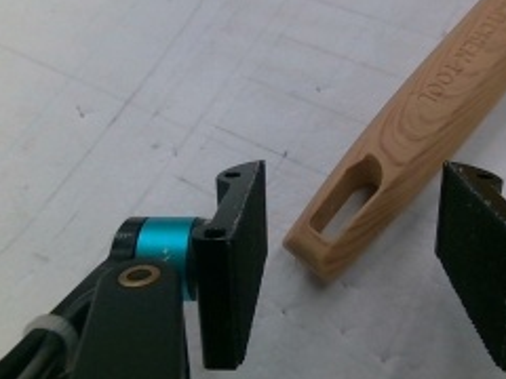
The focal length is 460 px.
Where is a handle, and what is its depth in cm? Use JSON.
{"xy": [454, 87], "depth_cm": 11.8}
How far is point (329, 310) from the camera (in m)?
0.112
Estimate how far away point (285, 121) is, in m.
0.140
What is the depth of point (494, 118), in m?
0.134
